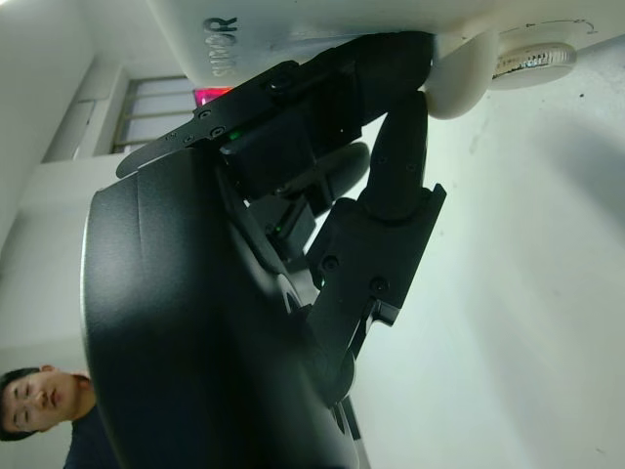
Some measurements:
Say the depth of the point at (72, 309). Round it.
176 centimetres.
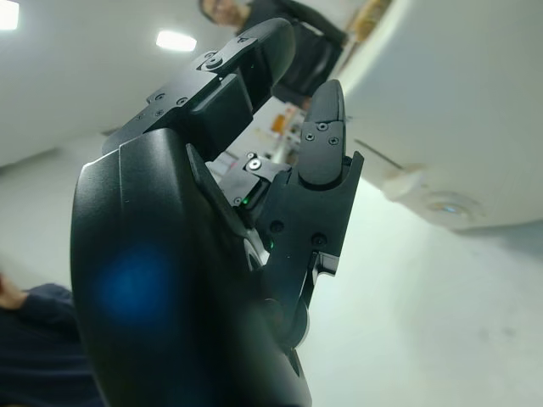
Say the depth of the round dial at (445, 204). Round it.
18 centimetres.
